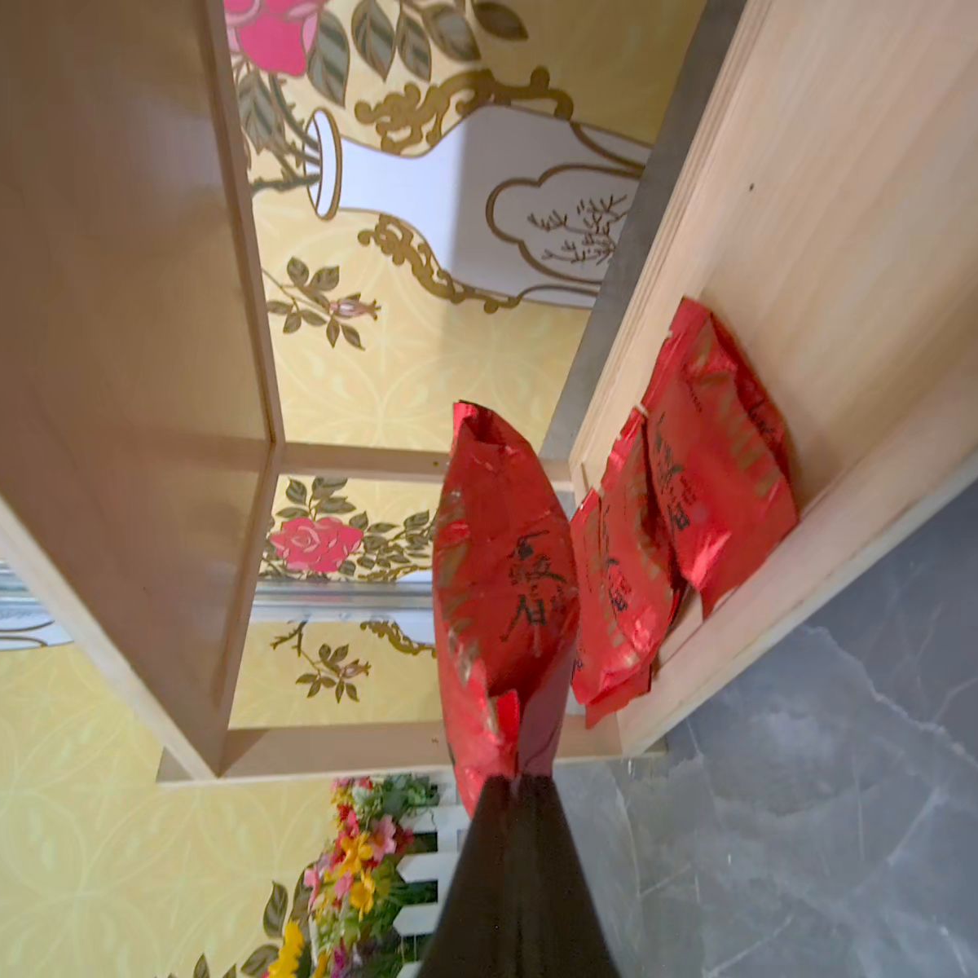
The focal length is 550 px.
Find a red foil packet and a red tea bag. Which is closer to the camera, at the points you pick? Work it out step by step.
Red foil packet: pixel (630, 592), depth ≈ 23.4 cm
Red tea bag: pixel (716, 470), depth ≈ 18.7 cm
Compare the depths: 18.7 < 23.4
Answer: red tea bag
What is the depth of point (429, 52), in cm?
32.2
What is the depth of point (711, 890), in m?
0.238
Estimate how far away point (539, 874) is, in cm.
7.0
